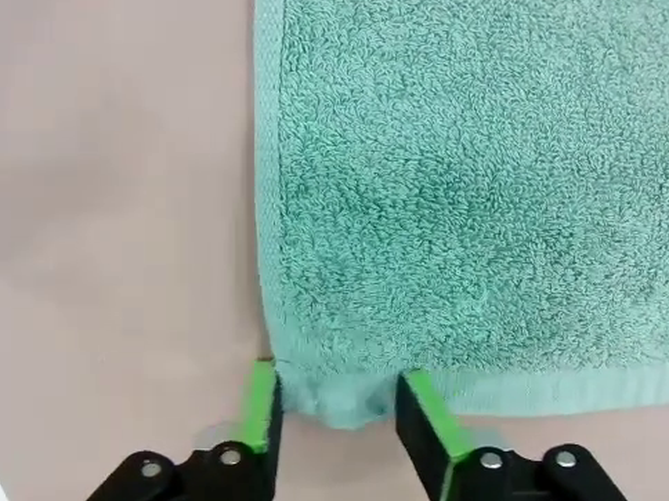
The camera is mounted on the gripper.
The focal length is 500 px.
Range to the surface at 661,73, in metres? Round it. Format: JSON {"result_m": 0.11}
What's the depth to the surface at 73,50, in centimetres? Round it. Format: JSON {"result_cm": 12}
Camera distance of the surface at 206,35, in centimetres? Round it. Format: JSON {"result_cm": 12}
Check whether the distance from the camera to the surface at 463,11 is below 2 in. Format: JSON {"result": false}
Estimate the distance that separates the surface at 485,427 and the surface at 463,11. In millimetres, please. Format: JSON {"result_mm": 125}
